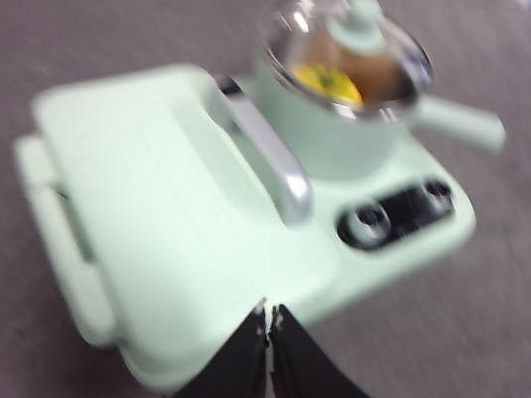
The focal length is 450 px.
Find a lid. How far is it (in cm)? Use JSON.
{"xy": [333, 48], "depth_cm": 38.6}
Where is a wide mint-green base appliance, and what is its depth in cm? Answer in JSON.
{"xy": [179, 216], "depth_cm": 33.4}
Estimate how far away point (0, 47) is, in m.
0.534
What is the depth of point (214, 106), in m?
0.388
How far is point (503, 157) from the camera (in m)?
0.594
